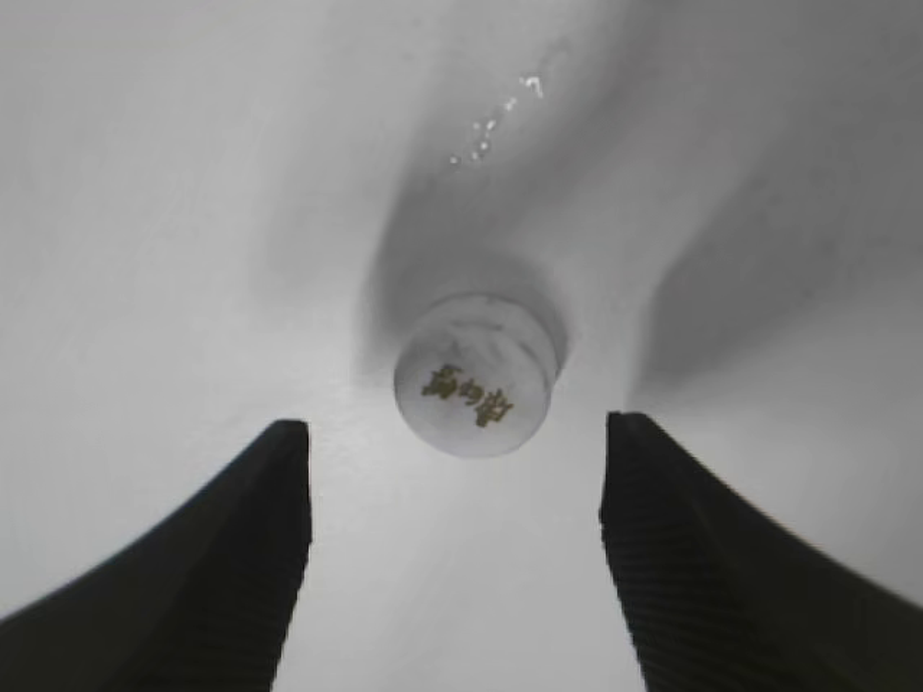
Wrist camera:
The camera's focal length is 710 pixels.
Question: How far should the jaws open to grab the white cap near (476, 372)?
(A) 17 mm
(B) 28 mm
Answer: (B)

Question: What is the distance between the camera and the white cap near (476, 372)?
(A) 124 mm
(B) 85 mm
Answer: (A)

